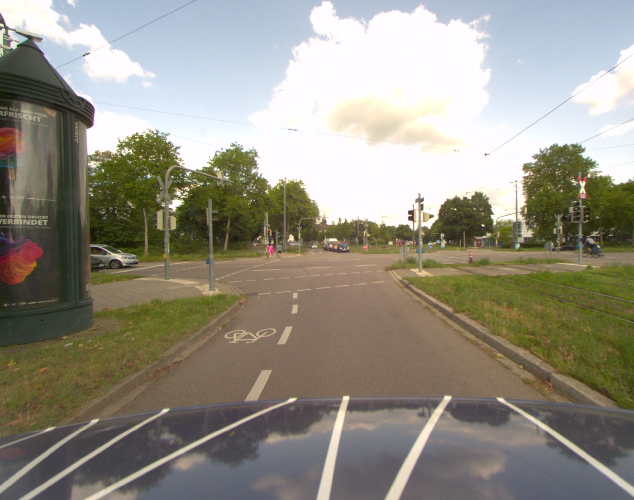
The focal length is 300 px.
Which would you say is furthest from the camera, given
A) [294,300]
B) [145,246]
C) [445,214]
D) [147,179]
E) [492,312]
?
[445,214]

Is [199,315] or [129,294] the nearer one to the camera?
[199,315]

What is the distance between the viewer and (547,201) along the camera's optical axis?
4501 centimetres

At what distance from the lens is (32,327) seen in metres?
5.45

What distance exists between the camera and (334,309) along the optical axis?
24.8 ft

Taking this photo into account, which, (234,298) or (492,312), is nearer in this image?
(492,312)

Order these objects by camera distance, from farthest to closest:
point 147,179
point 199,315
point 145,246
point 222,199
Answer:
point 145,246, point 222,199, point 147,179, point 199,315

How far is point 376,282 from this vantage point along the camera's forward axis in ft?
39.1

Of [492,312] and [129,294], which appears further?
[129,294]

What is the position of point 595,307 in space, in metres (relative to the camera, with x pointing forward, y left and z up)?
(6.63, -6.78, -1.40)

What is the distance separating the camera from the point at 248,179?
134 feet

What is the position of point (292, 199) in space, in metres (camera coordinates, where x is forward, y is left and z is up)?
(62.15, 4.59, 10.34)

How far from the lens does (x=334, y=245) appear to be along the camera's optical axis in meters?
55.3

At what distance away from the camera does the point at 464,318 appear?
547 centimetres

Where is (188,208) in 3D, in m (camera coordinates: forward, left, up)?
(47.02, 18.81, 6.22)

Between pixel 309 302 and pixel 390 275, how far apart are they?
643 cm

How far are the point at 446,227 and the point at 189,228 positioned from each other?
52195mm

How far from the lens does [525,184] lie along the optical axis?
50171mm

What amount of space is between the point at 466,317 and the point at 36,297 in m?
7.55

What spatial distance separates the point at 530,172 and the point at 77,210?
62.6 metres

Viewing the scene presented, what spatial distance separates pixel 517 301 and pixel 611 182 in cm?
6899

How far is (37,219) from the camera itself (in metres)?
5.51

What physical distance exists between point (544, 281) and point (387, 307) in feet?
24.3
